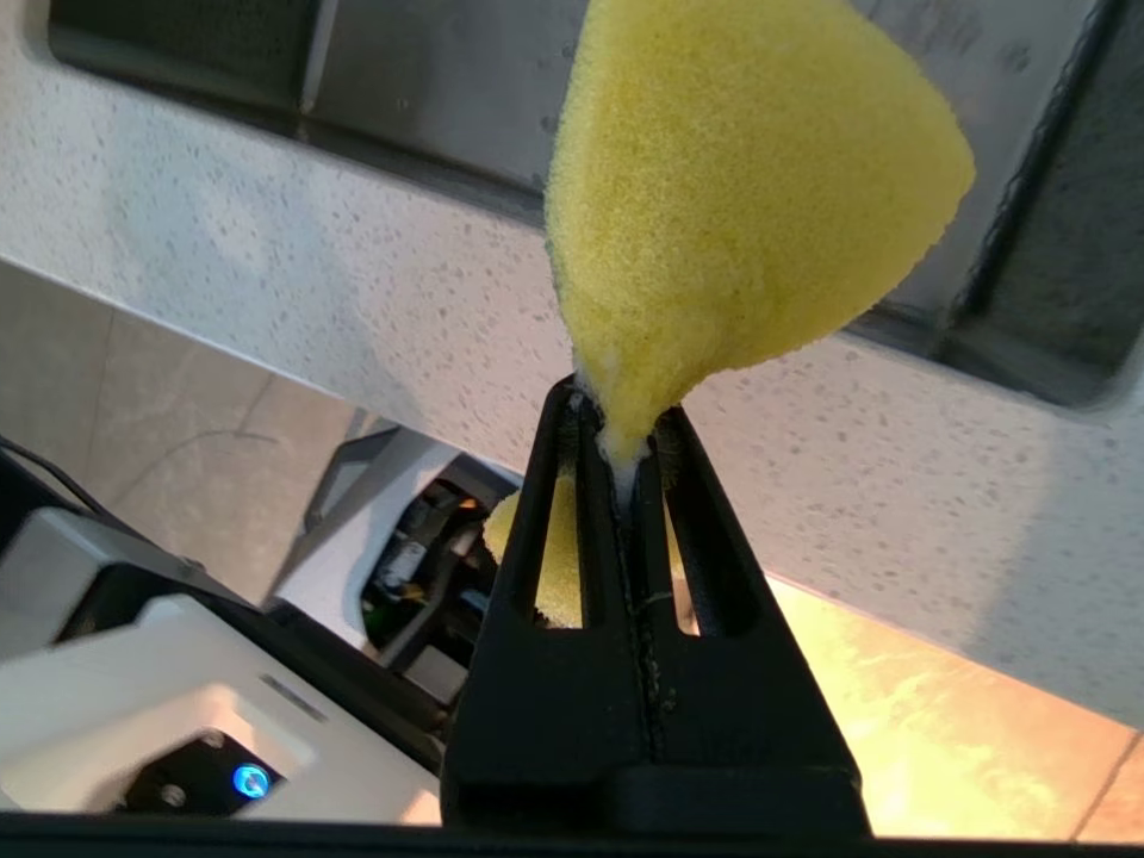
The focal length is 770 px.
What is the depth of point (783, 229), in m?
0.095
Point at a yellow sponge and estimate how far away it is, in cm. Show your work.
Position in the image: (765, 165)
Edge pixels: (554, 268), (898, 47)
Span in pixels = sqrt((898 - 554)**2 + (268 - 47)**2) = 409 px
Physical span ~ 5.1 cm
Distance = focal length * physical span / span in pixels = 770 * 5.1 / 409 = 9.6 cm
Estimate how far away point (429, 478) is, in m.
1.103
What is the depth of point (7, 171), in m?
0.394
